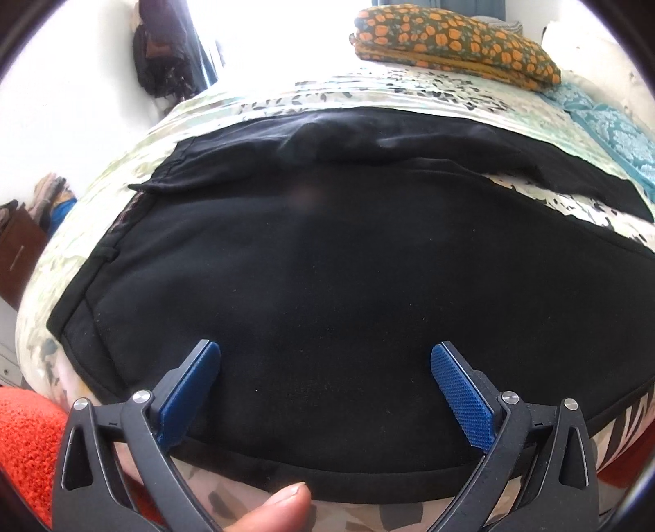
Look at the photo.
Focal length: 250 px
Along the optical axis, the spot at pixel column 320, row 151 is offset behind the spot at pixel column 362, row 351 by 0.08m.
The depth of the spot at pixel column 369, row 329 is 0.11m.
Taking depth into account, the spot at pixel column 320, row 151 and the spot at pixel column 442, row 118 are 0.22m apart.
The spot at pixel column 268, row 233 and the spot at pixel column 362, row 351 are 0.09m apart.
For the spot at pixel column 516, row 145 versus the spot at pixel column 268, row 233, the deeper object is the spot at pixel column 516, row 145.
Looking at the spot at pixel column 442, row 118 and the spot at pixel column 490, row 396, what sits nearer the lens is the spot at pixel column 490, row 396.
